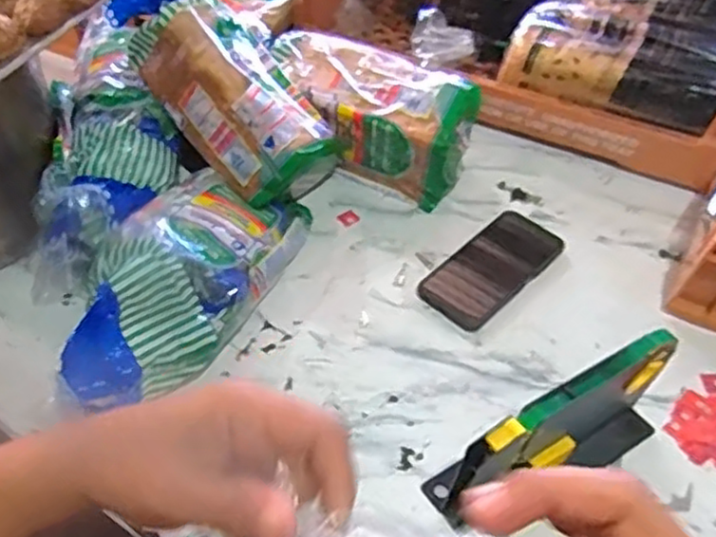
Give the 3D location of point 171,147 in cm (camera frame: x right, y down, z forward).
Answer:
(-22.7, -14.7, 82.8)

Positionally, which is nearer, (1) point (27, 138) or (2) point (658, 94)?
(1) point (27, 138)

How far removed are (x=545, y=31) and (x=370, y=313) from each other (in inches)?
16.61

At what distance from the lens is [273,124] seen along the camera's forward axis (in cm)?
78.2

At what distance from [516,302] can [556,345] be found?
0.064 metres

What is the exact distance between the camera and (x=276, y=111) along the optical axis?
0.777m

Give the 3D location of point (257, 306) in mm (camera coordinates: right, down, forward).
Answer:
(-113, 42, 766)

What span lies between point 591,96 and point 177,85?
499 mm

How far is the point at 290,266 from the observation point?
0.820m

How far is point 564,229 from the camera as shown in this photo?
0.883m

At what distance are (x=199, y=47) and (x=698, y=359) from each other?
627 mm

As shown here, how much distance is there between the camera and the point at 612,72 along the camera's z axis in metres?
0.897

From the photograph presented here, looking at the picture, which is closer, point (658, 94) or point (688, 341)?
point (688, 341)

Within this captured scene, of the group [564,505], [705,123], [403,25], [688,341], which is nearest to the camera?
[564,505]

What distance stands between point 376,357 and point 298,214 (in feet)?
0.673

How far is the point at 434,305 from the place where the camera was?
0.791 meters

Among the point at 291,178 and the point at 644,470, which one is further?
the point at 291,178

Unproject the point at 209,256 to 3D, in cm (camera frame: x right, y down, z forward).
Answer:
(-14.9, -1.2, 68.3)

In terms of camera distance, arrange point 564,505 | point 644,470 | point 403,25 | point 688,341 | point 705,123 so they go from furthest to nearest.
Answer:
point 403,25 > point 705,123 > point 688,341 > point 644,470 > point 564,505

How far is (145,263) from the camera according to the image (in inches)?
24.48

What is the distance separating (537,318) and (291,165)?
310mm

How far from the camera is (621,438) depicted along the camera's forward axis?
71.3 centimetres

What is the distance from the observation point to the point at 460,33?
996mm
